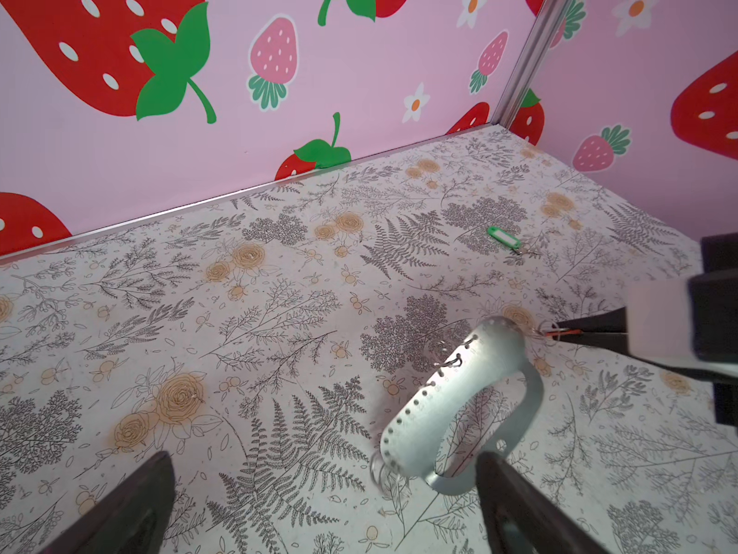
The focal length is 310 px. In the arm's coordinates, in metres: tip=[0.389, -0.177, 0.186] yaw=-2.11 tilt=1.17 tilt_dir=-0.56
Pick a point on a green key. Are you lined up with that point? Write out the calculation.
Green key: pixel (503, 238)
Spot straight below the gripper: (312, 532)
Error right in the picture ≈ 0.263 m
Error up in the picture ≈ 0.312 m
Picture right, in the arm's axes = (cos(yaw), sin(yaw)) = (cos(-2.11), sin(-2.11)) = (-0.513, -0.858)
Picture up, in the arm's axes = (-sin(yaw), cos(yaw)) = (0.858, -0.513)
Move = error right * picture right + error up * picture up = 0.263 * (-0.513, -0.858) + 0.312 * (0.858, -0.513) = (0.133, -0.386) m
Target = tip + move = (0.389, -0.177) + (0.133, -0.386) = (0.522, -0.563) m
Distance to move = sqrt(0.133^2 + (-0.386)^2) = 0.408 m
Lined up (within 0.02 m)? 0.408 >= 0.02, so no
